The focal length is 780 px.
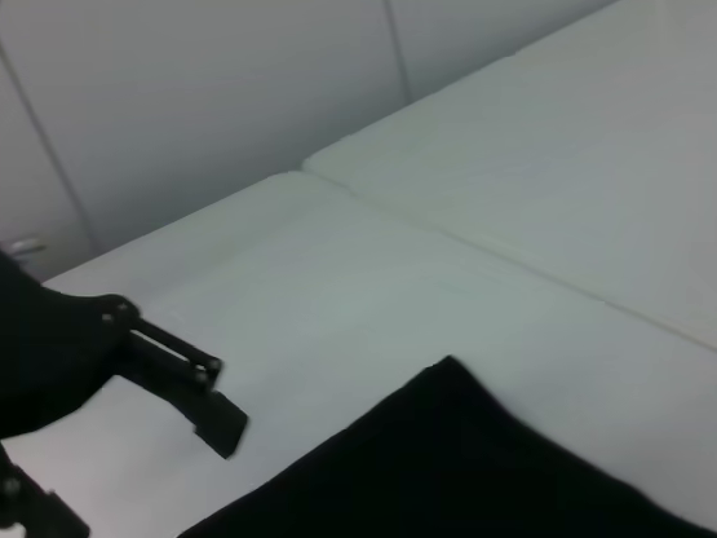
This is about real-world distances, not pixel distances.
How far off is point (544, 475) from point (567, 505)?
2.1 centimetres

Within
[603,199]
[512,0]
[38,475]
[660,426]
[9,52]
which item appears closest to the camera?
[660,426]

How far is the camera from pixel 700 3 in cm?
92.7

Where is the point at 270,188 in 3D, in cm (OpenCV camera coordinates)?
(-8.8, -8.1, 78.9)

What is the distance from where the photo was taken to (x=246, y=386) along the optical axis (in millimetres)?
510

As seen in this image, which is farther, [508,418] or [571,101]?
[571,101]

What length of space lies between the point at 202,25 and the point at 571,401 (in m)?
0.558

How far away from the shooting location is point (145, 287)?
0.668 metres

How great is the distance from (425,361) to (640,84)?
1.438 feet

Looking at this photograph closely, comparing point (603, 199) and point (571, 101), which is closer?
point (603, 199)

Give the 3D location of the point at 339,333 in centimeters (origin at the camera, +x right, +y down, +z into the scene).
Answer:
(-1.3, 4.4, 53.7)

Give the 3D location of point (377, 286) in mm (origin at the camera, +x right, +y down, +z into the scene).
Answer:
(14, 13, 577)

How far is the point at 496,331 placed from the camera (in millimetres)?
496

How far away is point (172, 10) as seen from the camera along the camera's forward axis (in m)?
0.778

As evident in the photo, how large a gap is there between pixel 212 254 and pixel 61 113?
0.725 feet

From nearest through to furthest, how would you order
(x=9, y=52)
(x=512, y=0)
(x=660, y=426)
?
(x=660, y=426), (x=9, y=52), (x=512, y=0)

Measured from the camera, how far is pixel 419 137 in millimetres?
806

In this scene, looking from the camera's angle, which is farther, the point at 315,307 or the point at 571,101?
the point at 571,101

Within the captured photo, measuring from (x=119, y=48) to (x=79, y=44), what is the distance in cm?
3.7

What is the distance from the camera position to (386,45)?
2.963 feet

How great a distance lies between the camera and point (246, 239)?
2.296 ft

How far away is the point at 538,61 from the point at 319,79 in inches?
9.87

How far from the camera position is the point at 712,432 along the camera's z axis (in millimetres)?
385
